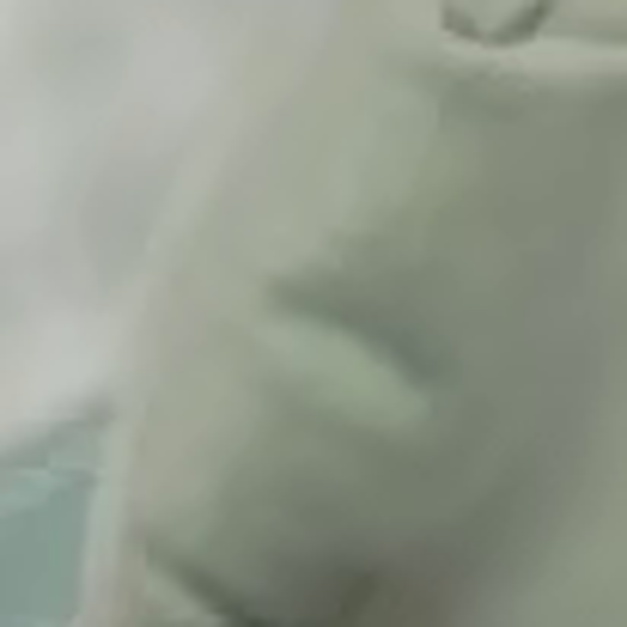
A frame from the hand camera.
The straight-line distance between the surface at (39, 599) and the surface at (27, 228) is 0.145 m.
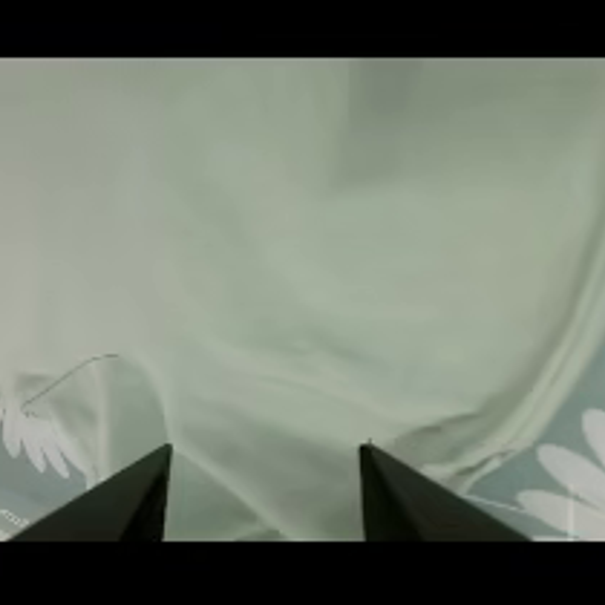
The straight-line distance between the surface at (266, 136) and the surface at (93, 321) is 0.139 m.
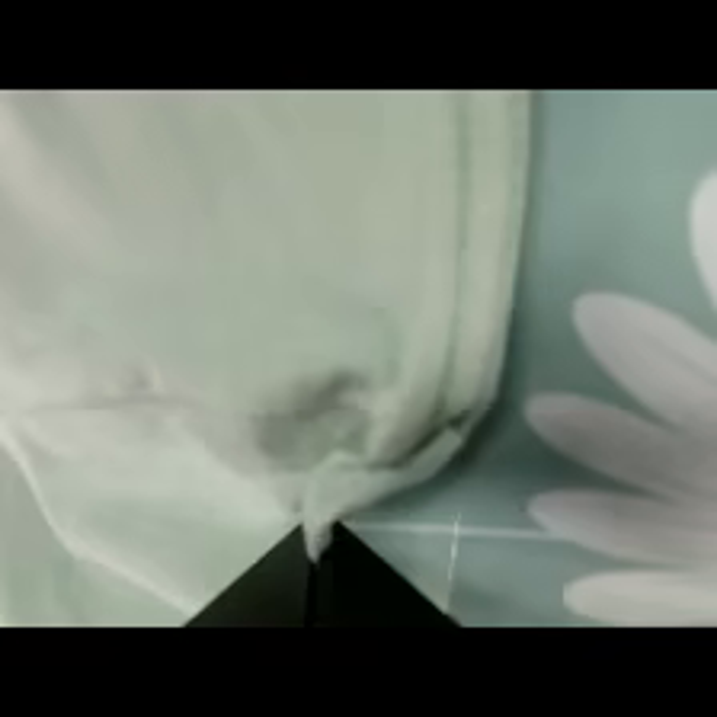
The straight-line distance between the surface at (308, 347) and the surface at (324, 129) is 0.045 m.
